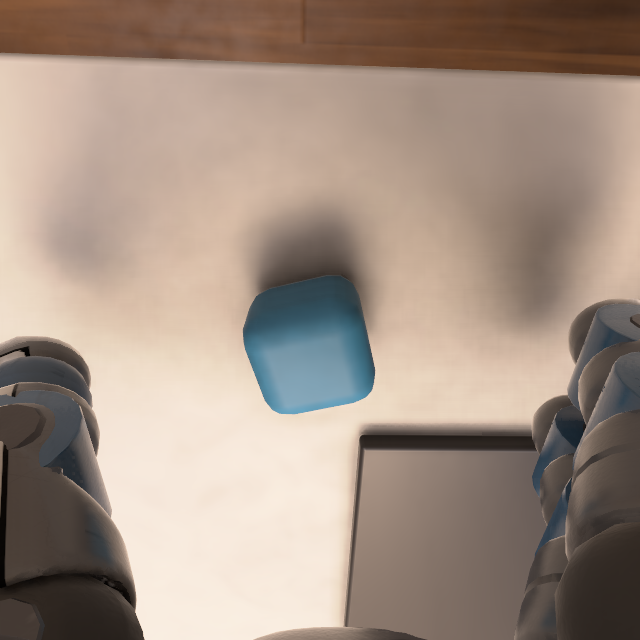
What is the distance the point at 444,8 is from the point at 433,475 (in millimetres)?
819

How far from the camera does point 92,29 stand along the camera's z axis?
0.720 m

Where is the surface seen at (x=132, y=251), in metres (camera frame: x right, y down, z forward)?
(-0.057, -0.021, 0.127)

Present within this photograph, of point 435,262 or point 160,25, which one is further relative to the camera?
point 160,25

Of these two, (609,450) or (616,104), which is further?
(616,104)

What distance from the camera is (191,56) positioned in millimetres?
740

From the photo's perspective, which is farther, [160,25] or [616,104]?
[160,25]

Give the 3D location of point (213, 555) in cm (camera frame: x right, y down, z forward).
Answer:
(-5.0, 11.1, 19.8)

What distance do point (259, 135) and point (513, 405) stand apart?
0.419 ft

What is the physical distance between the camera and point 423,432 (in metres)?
0.163

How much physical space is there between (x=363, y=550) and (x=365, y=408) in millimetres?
73

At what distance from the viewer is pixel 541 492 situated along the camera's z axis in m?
0.100

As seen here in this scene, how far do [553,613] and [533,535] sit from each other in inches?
5.22

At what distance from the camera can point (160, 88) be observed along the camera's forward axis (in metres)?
0.107

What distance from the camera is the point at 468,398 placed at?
15.5 centimetres

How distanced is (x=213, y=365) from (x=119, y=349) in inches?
1.26

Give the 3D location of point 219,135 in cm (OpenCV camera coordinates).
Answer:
(-2.7, -4.9, 11.2)

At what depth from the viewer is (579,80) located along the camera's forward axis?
0.352 ft

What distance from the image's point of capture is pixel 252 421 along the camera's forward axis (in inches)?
6.27

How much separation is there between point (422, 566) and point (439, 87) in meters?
0.190

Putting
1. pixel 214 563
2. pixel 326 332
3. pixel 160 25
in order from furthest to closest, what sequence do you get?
pixel 160 25 → pixel 214 563 → pixel 326 332

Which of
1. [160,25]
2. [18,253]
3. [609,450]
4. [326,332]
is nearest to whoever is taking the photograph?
[609,450]

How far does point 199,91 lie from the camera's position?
0.108 meters
